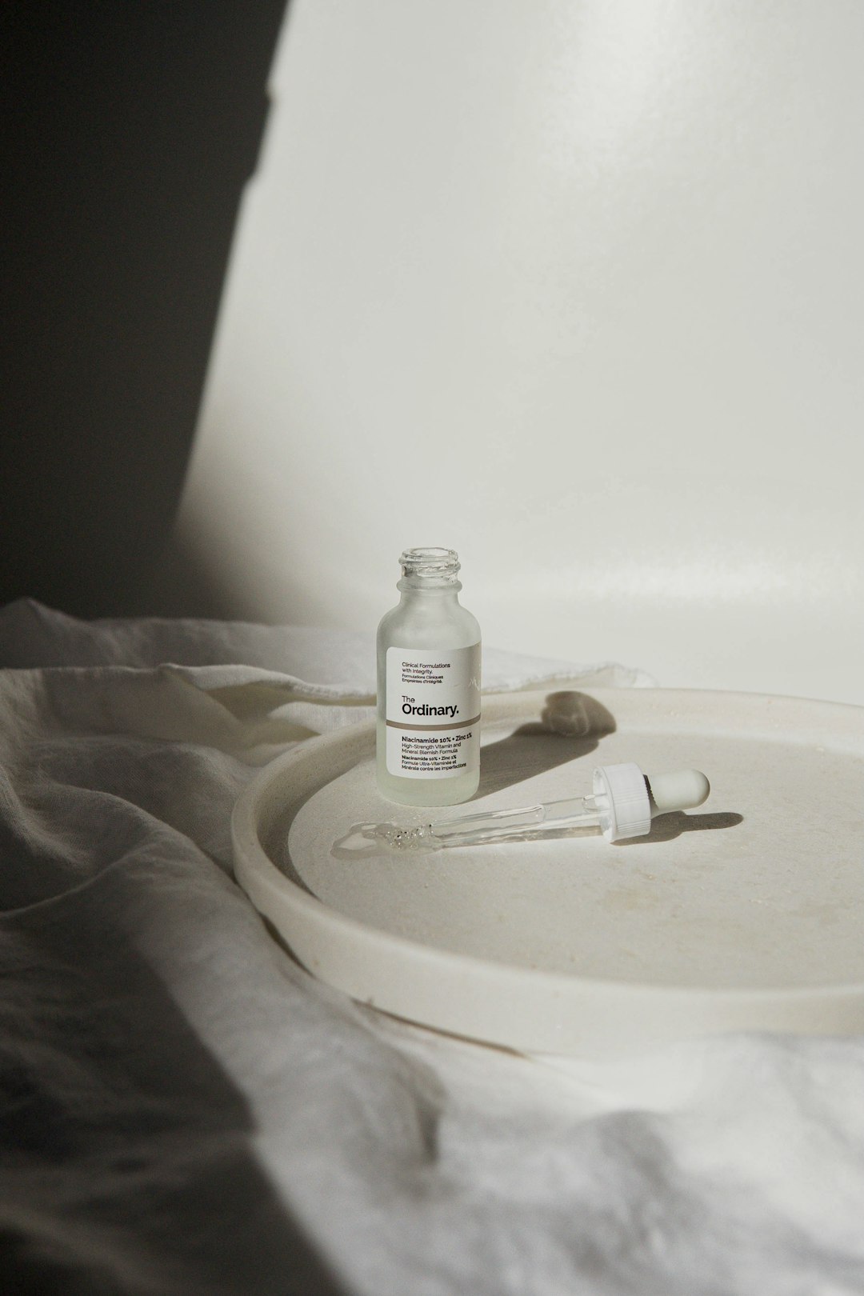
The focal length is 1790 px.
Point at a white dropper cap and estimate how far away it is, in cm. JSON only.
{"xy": [642, 798], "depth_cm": 52.7}
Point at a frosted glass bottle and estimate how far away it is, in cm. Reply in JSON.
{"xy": [429, 686], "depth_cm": 55.2}
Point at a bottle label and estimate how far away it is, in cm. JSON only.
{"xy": [433, 712], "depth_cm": 55.5}
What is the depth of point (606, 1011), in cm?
45.0
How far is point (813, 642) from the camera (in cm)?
80.7
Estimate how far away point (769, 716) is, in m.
0.636
